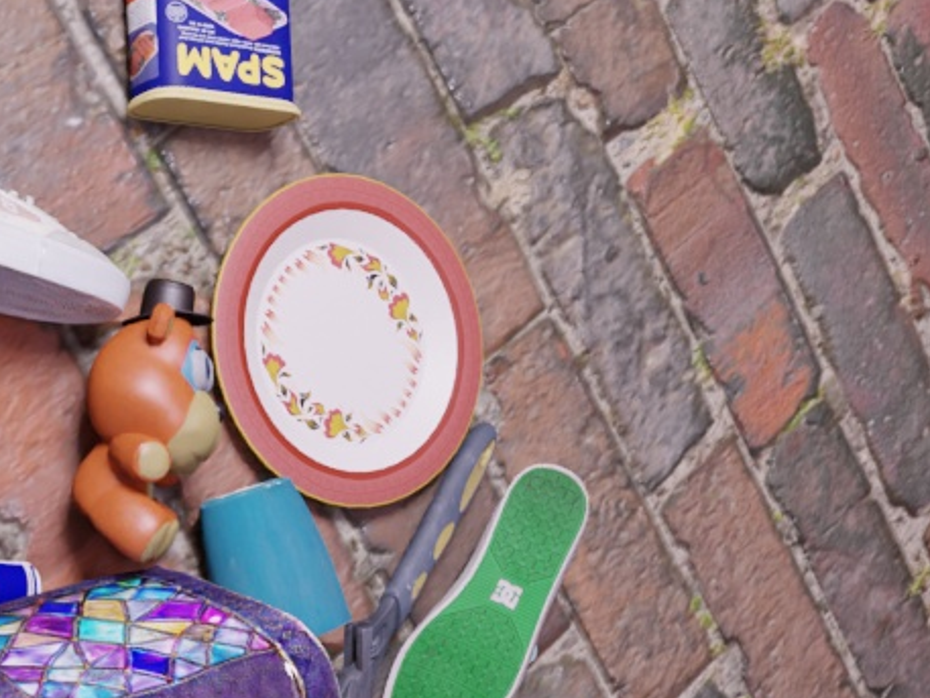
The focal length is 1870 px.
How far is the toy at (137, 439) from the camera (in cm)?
115.9
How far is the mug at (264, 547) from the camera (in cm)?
123.0
